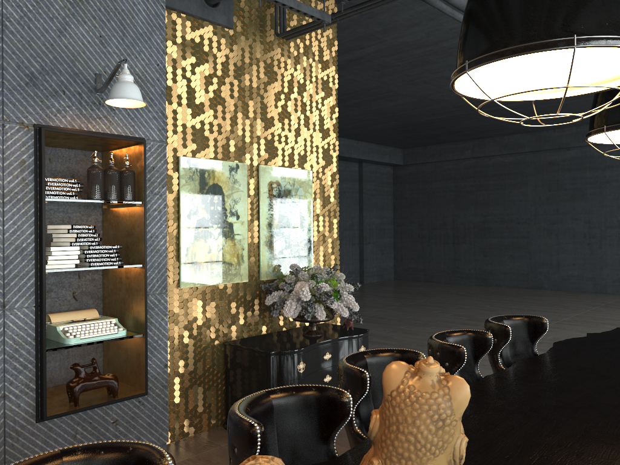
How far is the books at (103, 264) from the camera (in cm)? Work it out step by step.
Edge pixels: (78, 264), (123, 264)
Physical size ≈ 31.7 cm
Size in pixels = 123 - 78 = 45 px
Focal length ≈ 540 px
Depth = focal length · physical size / size in pixels = 540 · 31.7 / 45 = 380.4 cm
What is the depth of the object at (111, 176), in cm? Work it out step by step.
Edge pixels: (111, 152), (112, 201)
Physical size ≈ 34.2 cm
Size in pixels = √((112 - 111)² + (201 - 152)²) = 49 px
Depth = focal length · physical size / size in pixels = 540 · 34.2 / 49 = 376.9 cm
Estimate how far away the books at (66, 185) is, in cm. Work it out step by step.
Edge pixels: (46, 182), (83, 187)
Physical size ≈ 24.9 cm
Size in pixels = √((83 - 46)² + (187 - 182)²) = 37 px
Depth = focal length · physical size / size in pixels = 540 · 24.9 / 37 = 363.4 cm
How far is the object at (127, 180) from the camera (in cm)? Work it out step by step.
Edge pixels: (127, 153), (127, 201)
Physical size ≈ 34.3 cm
Size in pixels = 201 - 153 = 48 px
Depth = focal length · physical size / size in pixels = 540 · 34.3 / 48 = 385.9 cm
